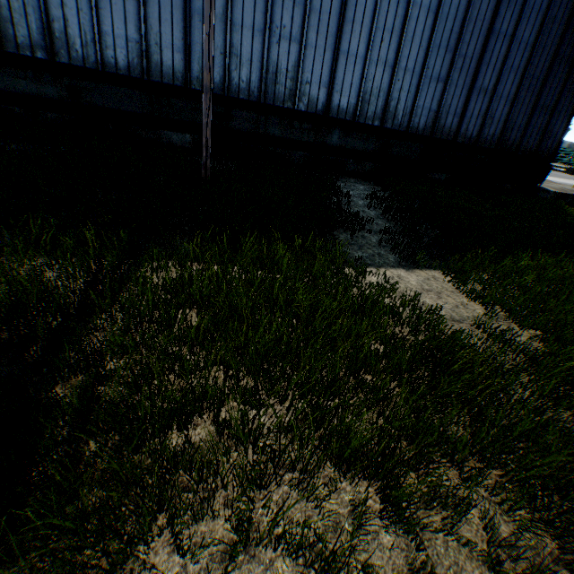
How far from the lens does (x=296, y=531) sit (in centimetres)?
231

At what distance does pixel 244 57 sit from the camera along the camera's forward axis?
1110 cm

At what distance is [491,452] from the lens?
3.22m

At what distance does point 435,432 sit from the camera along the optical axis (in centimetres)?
312

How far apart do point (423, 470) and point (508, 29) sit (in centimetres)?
1924

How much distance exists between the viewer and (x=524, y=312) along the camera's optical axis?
21.0 feet

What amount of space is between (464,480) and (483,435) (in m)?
0.63

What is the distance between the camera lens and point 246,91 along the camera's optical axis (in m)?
11.6

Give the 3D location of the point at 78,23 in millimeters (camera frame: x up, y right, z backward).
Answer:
(8771, -6948, -9562)

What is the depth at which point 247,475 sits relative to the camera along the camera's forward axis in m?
2.43

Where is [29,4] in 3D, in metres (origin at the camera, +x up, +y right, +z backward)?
(8.97, -8.17, -9.09)

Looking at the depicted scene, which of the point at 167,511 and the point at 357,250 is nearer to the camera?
the point at 167,511

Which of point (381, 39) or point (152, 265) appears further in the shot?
point (381, 39)

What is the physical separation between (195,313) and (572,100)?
2294cm

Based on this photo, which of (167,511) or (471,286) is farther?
(471,286)

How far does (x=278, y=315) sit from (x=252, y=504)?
7.43ft

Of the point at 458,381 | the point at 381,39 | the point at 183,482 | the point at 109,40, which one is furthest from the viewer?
the point at 381,39

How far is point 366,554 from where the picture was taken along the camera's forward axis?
250cm

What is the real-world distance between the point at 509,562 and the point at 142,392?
3.80m

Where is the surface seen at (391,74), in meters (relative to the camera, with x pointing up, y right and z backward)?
(9.41, 4.63, -12.73)

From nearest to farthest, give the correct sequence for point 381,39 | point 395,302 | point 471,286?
point 395,302 < point 471,286 < point 381,39

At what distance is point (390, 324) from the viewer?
518 cm

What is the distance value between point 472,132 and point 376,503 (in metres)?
18.0
